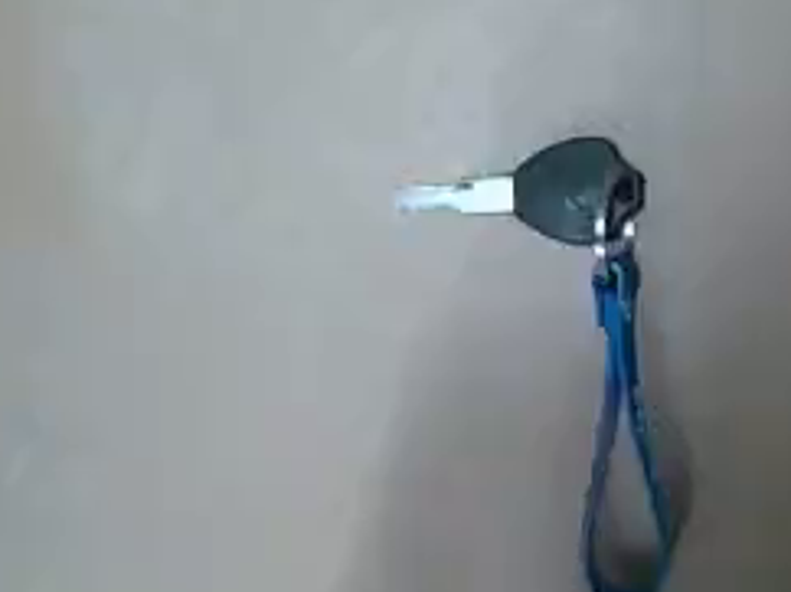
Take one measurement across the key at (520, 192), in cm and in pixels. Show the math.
Actual size ≈ 6.4 cm
Edges: (400, 192), (642, 192)
Size in the image = 642 − 400 = 242 px
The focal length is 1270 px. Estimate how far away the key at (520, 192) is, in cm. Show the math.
Distance = focal length × actual size / size in the image = 1270 × 6.4 / 242 = 33.6 cm
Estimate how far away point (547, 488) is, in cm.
34.6
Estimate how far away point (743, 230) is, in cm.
33.5
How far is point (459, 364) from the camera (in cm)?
34.1
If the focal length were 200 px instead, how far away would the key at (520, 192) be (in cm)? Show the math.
Distance = focal length × actual size / size in the image = 200 × 6.4 / 242 = 5.3 cm
